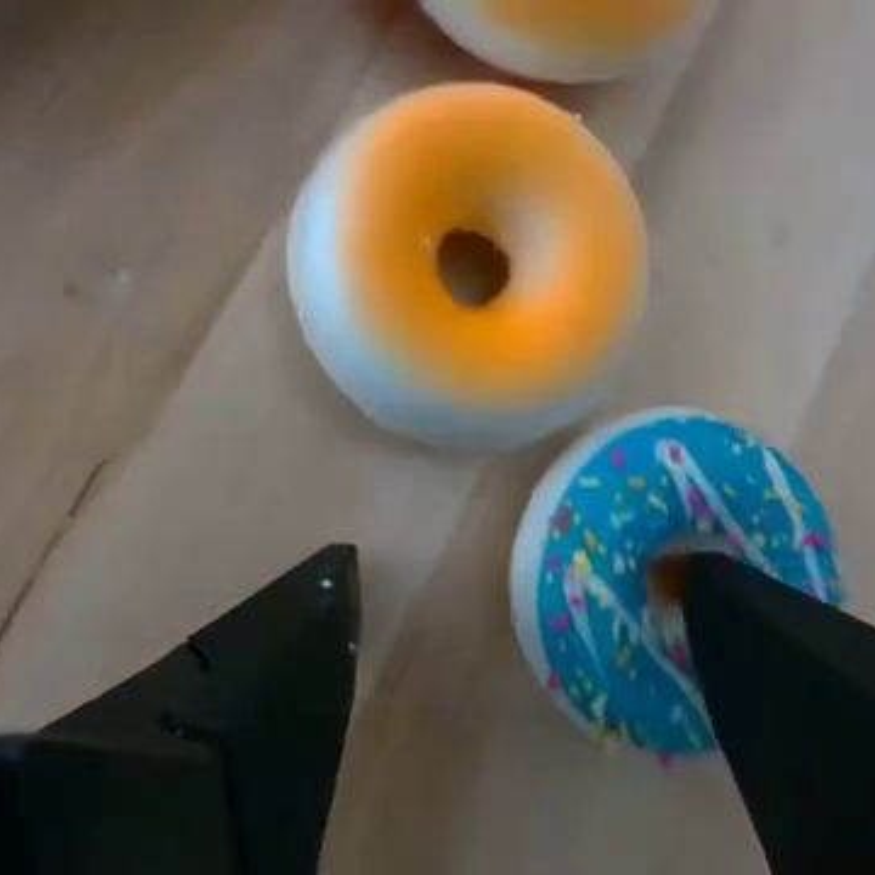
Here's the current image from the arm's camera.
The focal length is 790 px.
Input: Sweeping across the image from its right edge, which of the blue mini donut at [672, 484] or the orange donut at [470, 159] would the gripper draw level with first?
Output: the blue mini donut
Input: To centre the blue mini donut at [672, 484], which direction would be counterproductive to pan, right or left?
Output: left
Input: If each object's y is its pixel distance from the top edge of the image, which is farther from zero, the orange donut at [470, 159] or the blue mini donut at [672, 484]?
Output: the blue mini donut
